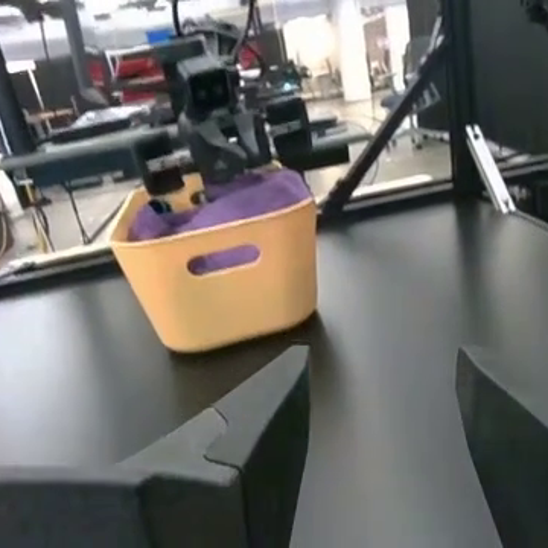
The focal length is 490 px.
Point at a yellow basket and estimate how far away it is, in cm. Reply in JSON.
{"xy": [216, 309], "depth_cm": 44.0}
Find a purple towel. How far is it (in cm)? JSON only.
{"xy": [256, 195], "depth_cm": 48.3}
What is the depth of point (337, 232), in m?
0.720
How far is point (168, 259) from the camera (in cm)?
40.4
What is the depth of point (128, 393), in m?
0.427
